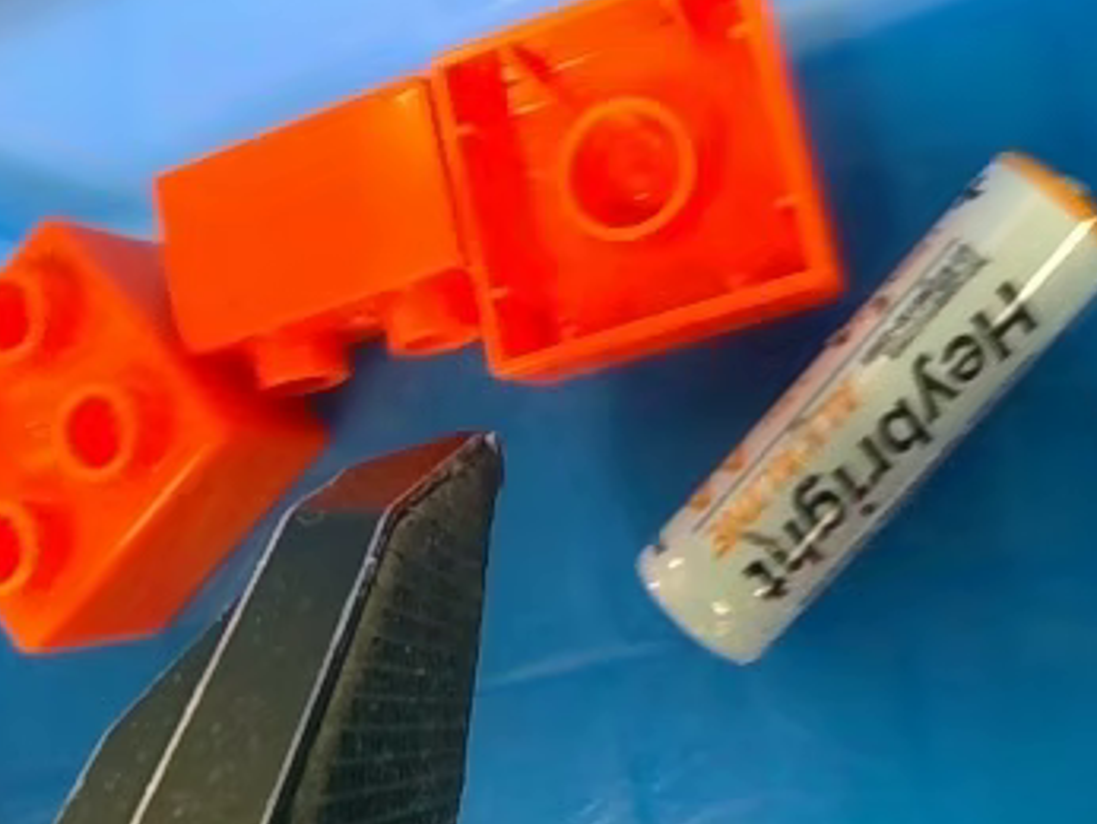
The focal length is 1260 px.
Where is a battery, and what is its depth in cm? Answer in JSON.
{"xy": [886, 407], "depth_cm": 11.1}
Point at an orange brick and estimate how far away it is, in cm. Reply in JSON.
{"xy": [632, 160], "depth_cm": 11.1}
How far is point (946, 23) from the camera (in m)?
0.121
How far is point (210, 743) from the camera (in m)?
0.063
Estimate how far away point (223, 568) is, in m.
0.145
